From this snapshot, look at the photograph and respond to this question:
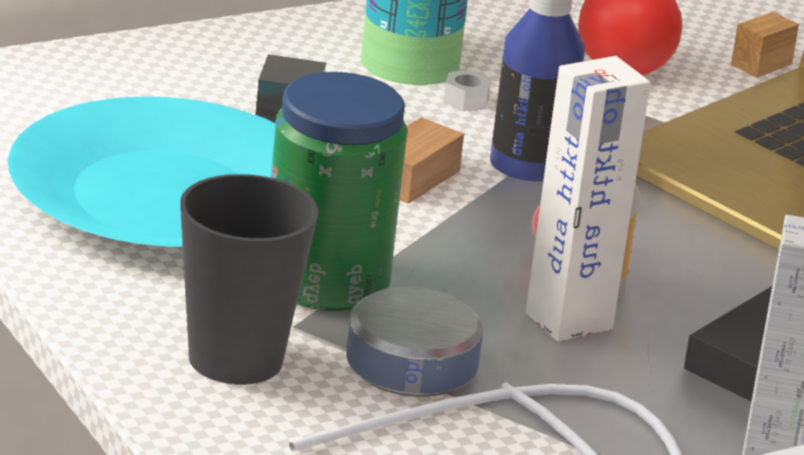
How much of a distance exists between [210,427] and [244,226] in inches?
5.57

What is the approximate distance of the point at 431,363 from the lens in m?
1.985

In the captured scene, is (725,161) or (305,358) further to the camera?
(725,161)

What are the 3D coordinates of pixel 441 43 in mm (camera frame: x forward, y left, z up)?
(2381, -29, 138)

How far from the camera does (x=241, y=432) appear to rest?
194.8 cm

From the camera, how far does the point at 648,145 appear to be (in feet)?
7.583

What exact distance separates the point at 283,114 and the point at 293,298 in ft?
0.439

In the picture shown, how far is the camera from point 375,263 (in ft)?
6.800

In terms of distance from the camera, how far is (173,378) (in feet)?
6.544

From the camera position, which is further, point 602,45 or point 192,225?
point 602,45

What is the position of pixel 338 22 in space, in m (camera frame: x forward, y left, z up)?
(2.475, 0.050, 0.159)

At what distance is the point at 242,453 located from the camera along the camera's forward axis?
6.324 feet

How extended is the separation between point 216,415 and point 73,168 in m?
0.315

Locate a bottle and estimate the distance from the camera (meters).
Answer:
(532,87), 2.235 meters

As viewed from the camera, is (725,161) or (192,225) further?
(725,161)

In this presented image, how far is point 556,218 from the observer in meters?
2.051

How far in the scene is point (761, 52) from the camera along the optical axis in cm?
245.3

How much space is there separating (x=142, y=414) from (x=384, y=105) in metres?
0.259

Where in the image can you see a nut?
(466, 90)
